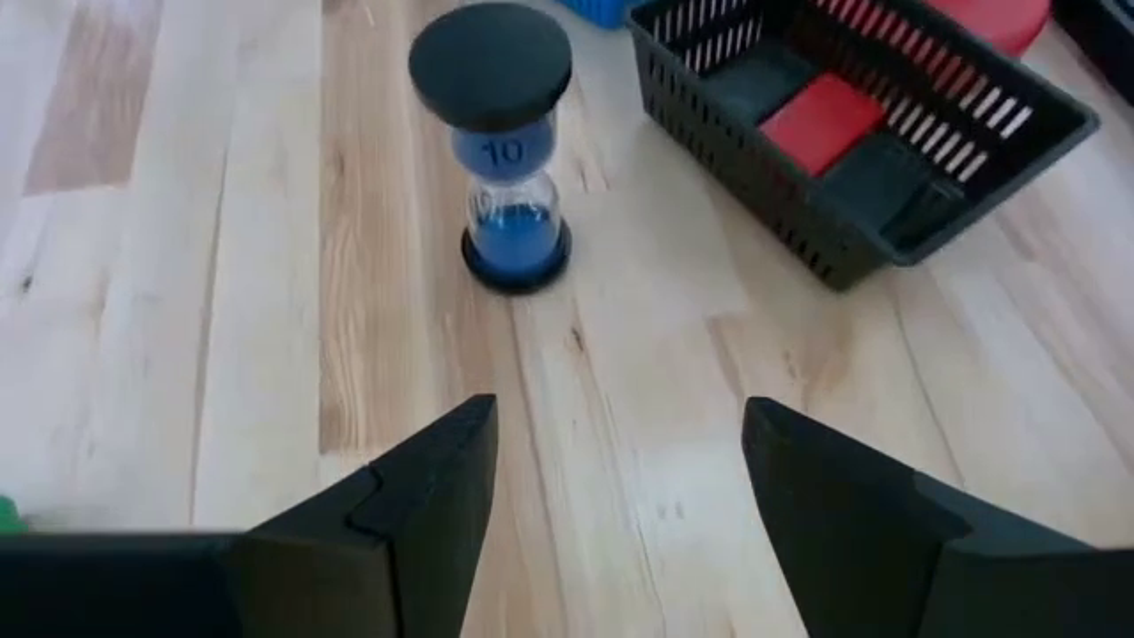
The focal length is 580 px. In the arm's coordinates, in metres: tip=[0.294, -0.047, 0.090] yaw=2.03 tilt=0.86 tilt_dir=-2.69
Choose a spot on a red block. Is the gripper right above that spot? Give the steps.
Red block: at (819, 124)
Where the gripper would land: (596, 517)
Offset right in the image ≈ 0.103 m
Offset up in the image ≈ 0.165 m
Image right, in the arm's axes = (cos(yaw), sin(yaw)) = (cos(2.03), sin(2.03)) = (-0.443, 0.896)
Image up, in the arm's axes = (-sin(yaw), cos(yaw)) = (-0.896, -0.443)
Move = offset right × image right + offset up × image up = 0.103 × (-0.443, 0.896) + 0.165 × (-0.896, -0.443) = (-0.193, 0.019) m
New position = tip + move = (0.294, -0.047) + (-0.193, 0.019) = (0.101, -0.028) m
Length of the move = √((-0.193)² + 0.019²) = 0.194 m
Lined up (within 0.02 m)? 0.194 ≥ 0.02, so no
